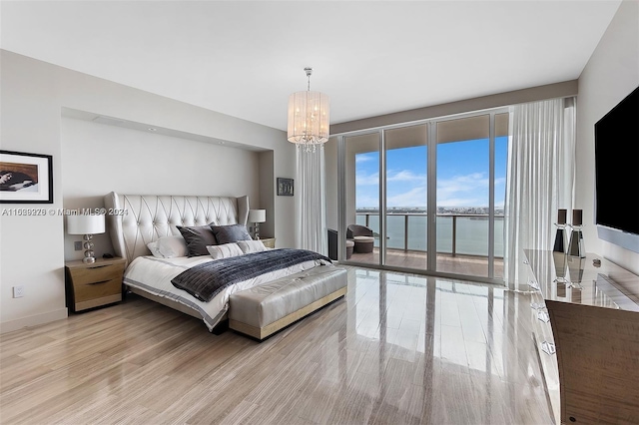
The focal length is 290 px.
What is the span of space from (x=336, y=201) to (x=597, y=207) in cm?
382

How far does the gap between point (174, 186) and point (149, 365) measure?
2.85 m

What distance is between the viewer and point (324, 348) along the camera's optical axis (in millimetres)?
2396

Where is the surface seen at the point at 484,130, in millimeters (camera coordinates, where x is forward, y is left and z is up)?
(4273, -2449, 1221)

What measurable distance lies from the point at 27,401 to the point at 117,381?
0.46 m

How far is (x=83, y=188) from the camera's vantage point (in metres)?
3.45

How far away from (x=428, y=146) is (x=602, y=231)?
2686 millimetres

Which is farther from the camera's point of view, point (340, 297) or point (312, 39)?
point (340, 297)

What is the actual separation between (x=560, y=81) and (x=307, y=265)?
3.77 metres

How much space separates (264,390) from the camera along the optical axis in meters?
1.87

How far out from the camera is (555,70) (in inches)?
124

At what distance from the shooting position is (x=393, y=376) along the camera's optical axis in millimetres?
1998

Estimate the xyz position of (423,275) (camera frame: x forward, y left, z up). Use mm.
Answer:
(4648, -1682, -1022)

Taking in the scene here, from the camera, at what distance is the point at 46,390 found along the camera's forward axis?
1.88 meters

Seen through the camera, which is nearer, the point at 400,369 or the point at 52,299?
the point at 400,369

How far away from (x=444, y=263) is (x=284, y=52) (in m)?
3.93

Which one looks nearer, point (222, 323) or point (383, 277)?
point (222, 323)

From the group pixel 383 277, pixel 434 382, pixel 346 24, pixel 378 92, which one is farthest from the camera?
pixel 383 277

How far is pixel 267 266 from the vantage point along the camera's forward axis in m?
3.15

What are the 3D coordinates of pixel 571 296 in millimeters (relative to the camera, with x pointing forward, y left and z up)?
(1445, -1264, -423)

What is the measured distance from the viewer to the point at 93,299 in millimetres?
3203

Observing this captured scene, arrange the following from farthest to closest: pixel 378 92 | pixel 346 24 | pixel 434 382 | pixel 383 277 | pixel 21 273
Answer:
pixel 383 277 > pixel 378 92 > pixel 21 273 > pixel 346 24 > pixel 434 382

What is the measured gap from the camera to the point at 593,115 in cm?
278
